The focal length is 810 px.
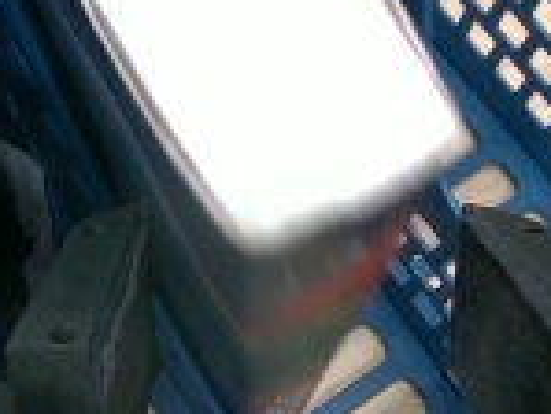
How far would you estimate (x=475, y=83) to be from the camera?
32.8cm

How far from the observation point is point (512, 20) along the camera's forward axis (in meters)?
0.312

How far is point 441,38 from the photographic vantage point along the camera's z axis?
0.332 m

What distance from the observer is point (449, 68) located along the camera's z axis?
13.25 inches

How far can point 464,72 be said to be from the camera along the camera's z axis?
1.084 feet

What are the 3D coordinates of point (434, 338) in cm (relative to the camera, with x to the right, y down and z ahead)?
(5.5, 4.6, 28.3)

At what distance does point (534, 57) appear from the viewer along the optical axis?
0.300m

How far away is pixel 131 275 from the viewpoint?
0.087 meters

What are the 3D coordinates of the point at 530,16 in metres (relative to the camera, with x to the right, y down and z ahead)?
(0.087, -0.065, 0.281)

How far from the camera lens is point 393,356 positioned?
0.957 ft

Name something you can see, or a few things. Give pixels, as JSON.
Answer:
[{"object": "red cover", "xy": [223, 12]}]

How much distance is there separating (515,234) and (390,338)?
0.678 feet
